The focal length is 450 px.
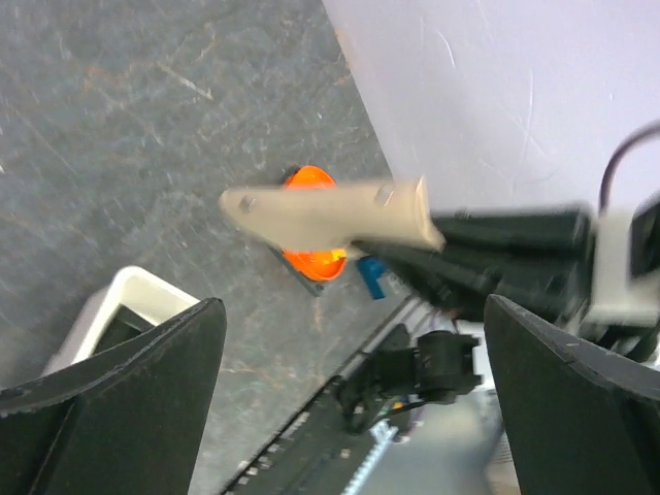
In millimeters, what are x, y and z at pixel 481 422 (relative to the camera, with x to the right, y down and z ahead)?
(295, 341, 847)

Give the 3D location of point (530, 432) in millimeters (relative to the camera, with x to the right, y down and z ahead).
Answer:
(49, 45, 105)

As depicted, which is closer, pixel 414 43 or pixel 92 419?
pixel 92 419

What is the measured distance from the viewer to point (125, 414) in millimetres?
87

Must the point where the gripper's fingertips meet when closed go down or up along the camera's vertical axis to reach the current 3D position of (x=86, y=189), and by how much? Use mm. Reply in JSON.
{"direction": "up", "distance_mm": 69}

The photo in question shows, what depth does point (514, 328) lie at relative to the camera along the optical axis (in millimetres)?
115

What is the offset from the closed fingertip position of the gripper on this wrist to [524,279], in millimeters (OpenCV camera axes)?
(97, -1, 84)

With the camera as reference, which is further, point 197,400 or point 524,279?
point 524,279

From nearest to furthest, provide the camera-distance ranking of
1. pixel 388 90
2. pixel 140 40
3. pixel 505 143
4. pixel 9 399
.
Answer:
pixel 9 399 → pixel 140 40 → pixel 505 143 → pixel 388 90

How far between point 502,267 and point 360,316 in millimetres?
413

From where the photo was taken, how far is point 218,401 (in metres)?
0.440

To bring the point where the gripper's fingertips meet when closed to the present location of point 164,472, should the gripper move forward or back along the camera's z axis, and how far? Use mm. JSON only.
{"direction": "back", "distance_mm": 45}

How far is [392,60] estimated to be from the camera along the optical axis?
2.564 ft

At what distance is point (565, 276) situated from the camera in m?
0.228

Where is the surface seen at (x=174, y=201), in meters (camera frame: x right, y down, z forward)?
(-0.155, -0.046, 0.458)

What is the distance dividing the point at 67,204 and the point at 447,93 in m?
0.601

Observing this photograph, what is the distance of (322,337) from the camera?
57.4 cm

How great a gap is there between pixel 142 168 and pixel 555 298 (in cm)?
38.2

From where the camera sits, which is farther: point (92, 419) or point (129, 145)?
point (129, 145)

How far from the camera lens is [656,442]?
60 millimetres

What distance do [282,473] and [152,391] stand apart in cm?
43.1

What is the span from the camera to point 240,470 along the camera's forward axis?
441 millimetres

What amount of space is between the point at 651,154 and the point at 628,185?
0.053 m

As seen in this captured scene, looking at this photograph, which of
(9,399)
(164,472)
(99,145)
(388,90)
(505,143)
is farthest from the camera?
(388,90)

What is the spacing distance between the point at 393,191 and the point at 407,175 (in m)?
0.654

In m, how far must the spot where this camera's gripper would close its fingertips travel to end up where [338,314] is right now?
0.465

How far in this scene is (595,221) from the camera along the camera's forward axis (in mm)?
244
